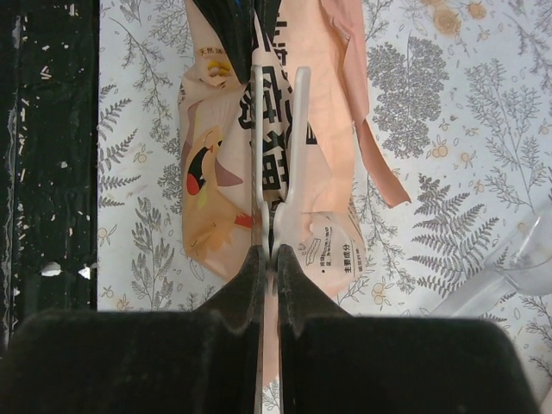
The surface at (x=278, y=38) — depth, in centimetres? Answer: 18.8 centimetres
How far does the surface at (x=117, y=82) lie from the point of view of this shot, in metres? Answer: 0.308 metres
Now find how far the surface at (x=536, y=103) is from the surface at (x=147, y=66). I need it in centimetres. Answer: 39.4 centimetres
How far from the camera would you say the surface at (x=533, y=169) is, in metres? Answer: 0.340 metres
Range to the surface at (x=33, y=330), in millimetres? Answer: 33 millimetres
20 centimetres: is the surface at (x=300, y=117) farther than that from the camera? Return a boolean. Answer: False
